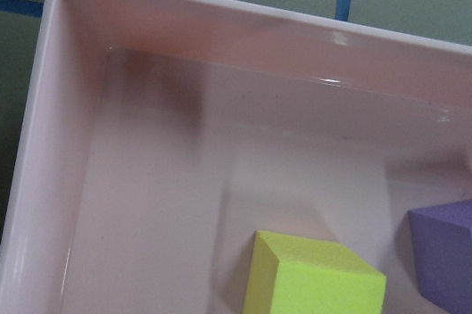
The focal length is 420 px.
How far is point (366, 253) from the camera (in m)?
0.291
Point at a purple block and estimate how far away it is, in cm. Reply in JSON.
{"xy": [456, 257], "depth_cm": 25.2}
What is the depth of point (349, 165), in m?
0.292
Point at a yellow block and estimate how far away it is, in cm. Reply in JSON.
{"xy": [312, 288], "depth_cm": 22.4}
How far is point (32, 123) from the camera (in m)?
0.177
